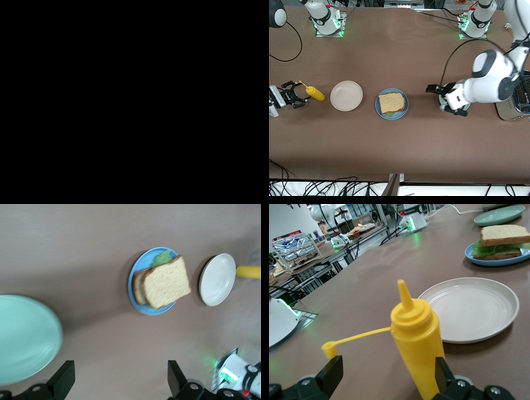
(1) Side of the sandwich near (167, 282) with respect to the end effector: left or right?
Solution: Right.
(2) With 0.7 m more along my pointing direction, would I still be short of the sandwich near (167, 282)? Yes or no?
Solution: No.
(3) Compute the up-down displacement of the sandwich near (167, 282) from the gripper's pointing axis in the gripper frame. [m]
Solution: 0.097 m up.
